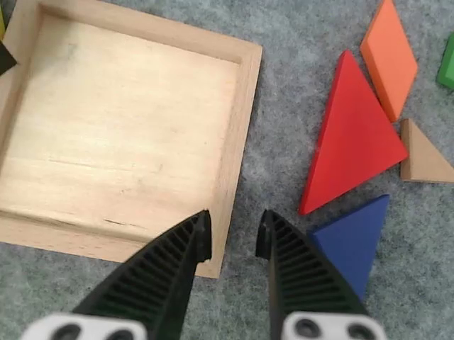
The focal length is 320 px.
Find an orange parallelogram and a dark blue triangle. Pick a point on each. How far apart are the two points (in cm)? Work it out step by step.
Orange parallelogram: pixel (389, 57), depth ≈ 18.4 cm
Dark blue triangle: pixel (355, 237), depth ≈ 16.4 cm
Gap in the image plane ≈ 10.3 cm
Depth gap = 18.4 - 16.4 = 2.0 cm
Total distance = √(gap in the image plane² + depth gap²) = √(10.3² + 2.0²) = 10.5 cm
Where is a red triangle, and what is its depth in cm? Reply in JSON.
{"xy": [355, 134], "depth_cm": 17.2}
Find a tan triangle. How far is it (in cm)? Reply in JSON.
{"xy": [424, 156], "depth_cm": 17.7}
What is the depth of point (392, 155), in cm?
17.4
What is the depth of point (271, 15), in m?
0.185
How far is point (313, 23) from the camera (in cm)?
18.8
